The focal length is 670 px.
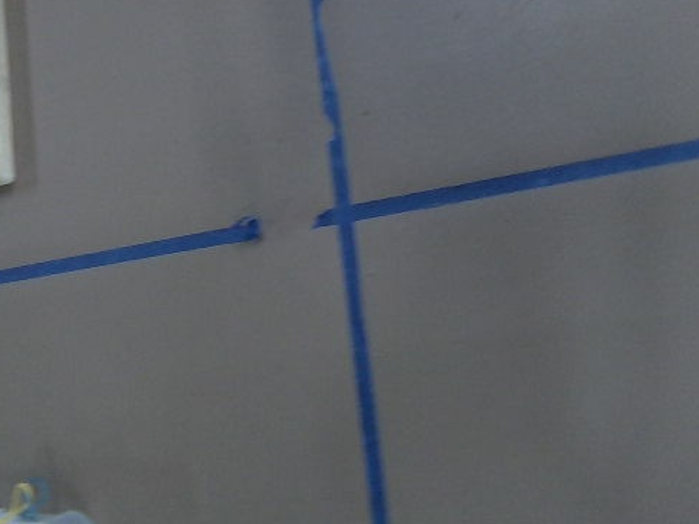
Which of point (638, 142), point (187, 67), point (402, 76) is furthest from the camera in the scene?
point (187, 67)

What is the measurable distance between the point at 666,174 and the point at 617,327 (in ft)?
0.280

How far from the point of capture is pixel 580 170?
37.6 centimetres

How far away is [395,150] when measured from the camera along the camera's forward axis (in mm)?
399

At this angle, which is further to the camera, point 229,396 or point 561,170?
point 229,396

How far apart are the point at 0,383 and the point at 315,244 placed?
0.246 metres

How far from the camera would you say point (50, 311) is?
448 mm

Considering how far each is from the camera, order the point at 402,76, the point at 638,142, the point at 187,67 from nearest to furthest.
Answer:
the point at 638,142 → the point at 402,76 → the point at 187,67

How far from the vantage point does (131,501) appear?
431 mm

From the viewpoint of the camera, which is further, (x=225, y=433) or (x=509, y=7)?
(x=225, y=433)

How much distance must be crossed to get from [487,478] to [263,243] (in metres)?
0.189

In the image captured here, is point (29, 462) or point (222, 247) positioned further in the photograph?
point (29, 462)

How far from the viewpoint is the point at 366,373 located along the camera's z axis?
15.72 inches

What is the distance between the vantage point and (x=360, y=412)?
399 mm

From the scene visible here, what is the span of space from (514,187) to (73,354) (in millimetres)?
303

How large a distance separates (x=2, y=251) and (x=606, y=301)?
1.290ft

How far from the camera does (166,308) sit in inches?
16.89

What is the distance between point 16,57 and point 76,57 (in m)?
0.049

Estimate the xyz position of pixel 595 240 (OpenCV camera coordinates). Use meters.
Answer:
(0.133, -0.012, 0.373)

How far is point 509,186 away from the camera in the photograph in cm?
38.4

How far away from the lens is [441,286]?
39.1 centimetres

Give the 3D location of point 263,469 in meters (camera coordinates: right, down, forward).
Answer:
(-0.053, 0.127, 0.412)

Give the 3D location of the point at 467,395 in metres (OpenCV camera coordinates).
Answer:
(0.067, 0.075, 0.386)
